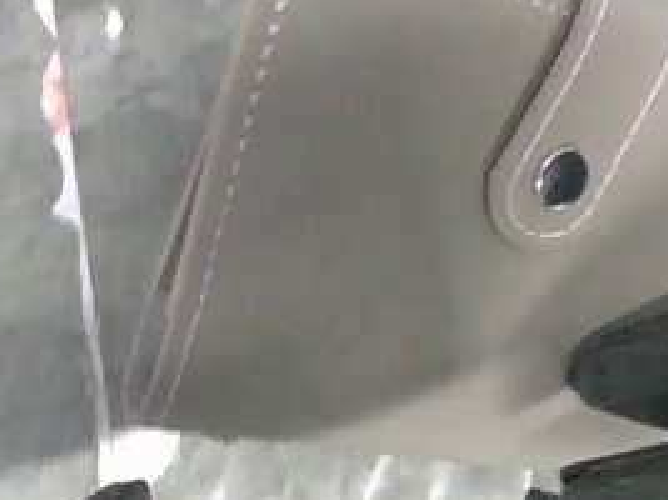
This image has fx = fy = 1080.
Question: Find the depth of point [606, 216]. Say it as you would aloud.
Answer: one hundred seventy-six millimetres

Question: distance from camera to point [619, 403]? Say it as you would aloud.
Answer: one hundred eighty-three millimetres

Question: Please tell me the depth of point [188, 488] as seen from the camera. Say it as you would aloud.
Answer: one hundred seventy-four millimetres

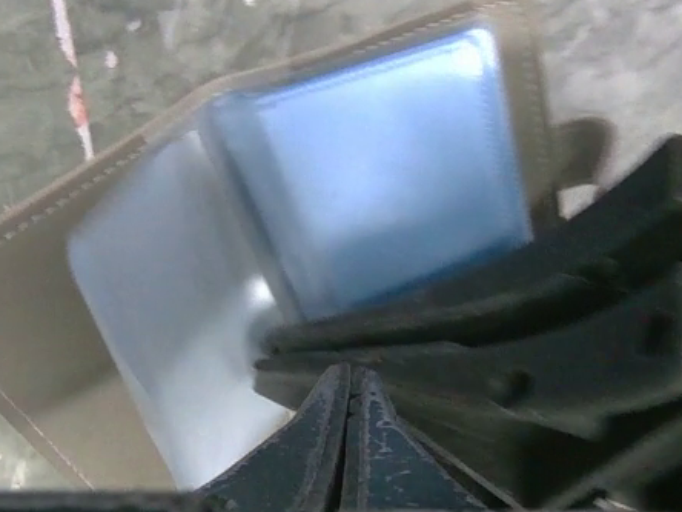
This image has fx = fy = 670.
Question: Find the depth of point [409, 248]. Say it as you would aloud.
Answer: one hundred eighty-two millimetres

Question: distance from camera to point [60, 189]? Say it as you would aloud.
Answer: one hundred fifty-one millimetres

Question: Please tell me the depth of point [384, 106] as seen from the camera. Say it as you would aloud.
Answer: one hundred sixty-six millimetres

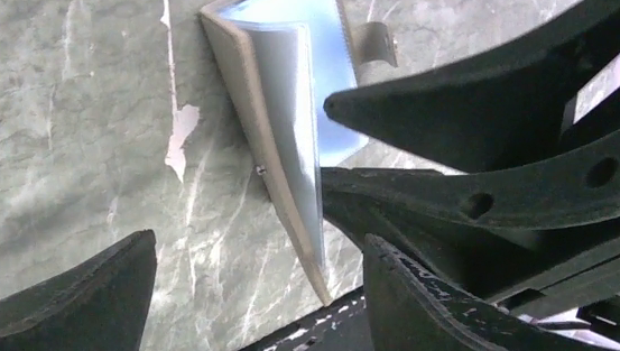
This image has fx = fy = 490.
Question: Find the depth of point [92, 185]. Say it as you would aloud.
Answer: one hundred eighty-three millimetres

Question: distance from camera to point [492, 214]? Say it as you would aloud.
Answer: one hundred thirty-one millimetres

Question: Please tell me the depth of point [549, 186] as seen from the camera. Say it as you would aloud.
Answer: one hundred twenty millimetres

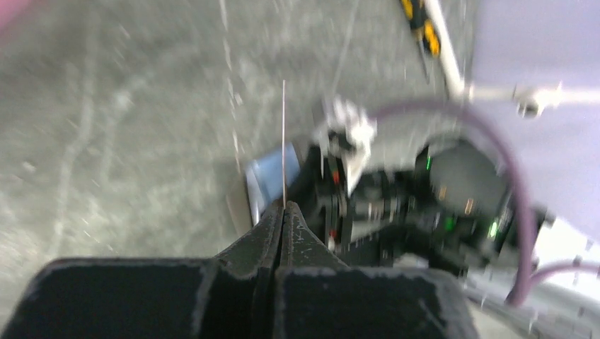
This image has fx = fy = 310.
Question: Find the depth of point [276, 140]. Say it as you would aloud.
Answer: four hundred three millimetres

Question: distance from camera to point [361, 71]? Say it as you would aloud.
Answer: four hundred seventy-five millimetres

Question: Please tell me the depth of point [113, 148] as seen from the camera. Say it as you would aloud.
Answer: two hundred ninety-two millimetres

